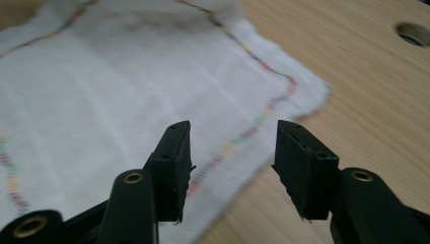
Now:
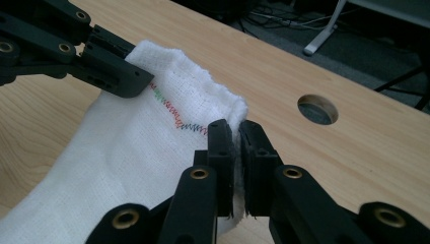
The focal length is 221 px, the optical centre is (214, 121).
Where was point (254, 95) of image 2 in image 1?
[346, 13]
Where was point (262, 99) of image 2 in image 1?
[354, 17]
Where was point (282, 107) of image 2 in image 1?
[374, 26]
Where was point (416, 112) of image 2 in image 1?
out of view
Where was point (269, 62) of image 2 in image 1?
out of view
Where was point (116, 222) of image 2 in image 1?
on the gripper
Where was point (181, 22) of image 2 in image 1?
out of view
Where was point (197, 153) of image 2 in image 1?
on the gripper
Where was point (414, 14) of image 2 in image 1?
out of view
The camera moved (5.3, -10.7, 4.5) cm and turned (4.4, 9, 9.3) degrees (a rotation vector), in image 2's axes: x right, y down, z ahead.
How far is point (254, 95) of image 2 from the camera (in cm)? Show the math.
Same point in image 1: (346, 13)
Lens distortion: small
Without the rotation = (346, 13) rotated by (-4.4, -9, -9.3) degrees = (284, 25)
Parallax in y = 25 - 95 = -70 px
Pixels from centre = 25 - 121 = -96 px
Depth = (focal length × move down - pixels from centre × move ahead) / parallax = (221 × (-10.7) - (-96) × 4.5) / (-70) = (-2364.7 - (-432)) / (-70) = -1932.7 / (-70) = 27.6 cm
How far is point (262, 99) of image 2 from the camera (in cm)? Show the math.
Same point in image 1: (354, 17)
Lens distortion: small
Without the rotation = (354, 17) rotated by (-4.4, -9, -9.3) degrees = (291, 28)
Parallax in y = 28 - 99 = -71 px
Pixels from centre = 28 - 121 = -93 px
Depth = (focal length × move down - pixels from centre × move ahead) / parallax = (221 × (-10.7) - (-93) × 4.5) / (-71) = (-2364.7 - (-418.5)) / (-71) = -1946.2 / (-71) = 27.4 cm
